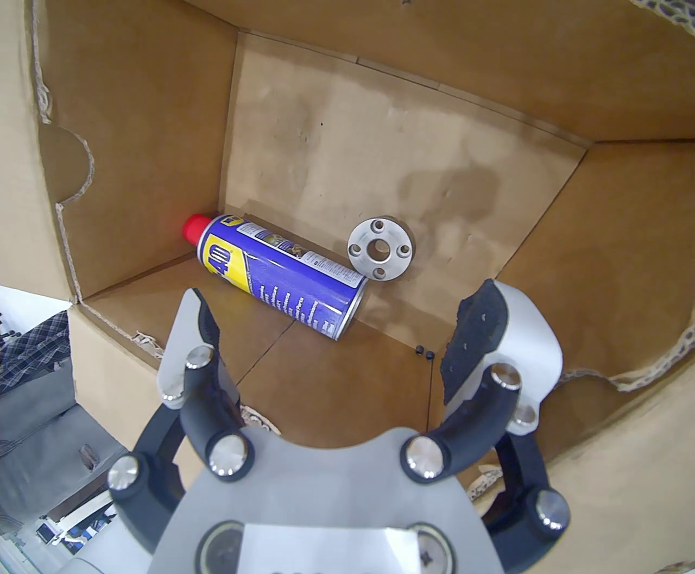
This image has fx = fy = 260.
[request] Distance of the point at <535, 55> from the lens?
[reply] about 8.4 cm
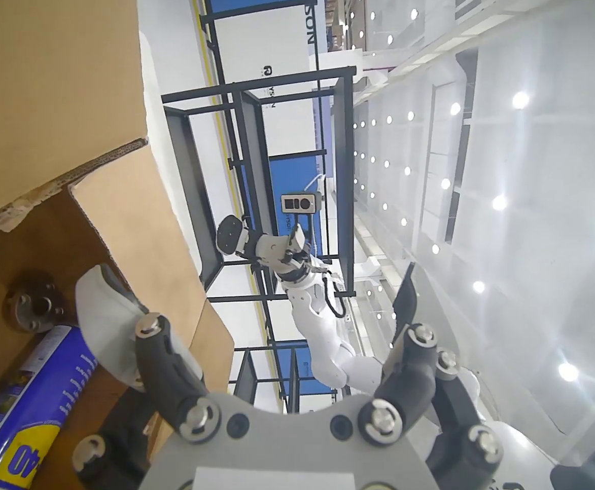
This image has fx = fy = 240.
[request] Distance of the point at <498, 13> from the lens?
[reply] about 309.3 cm
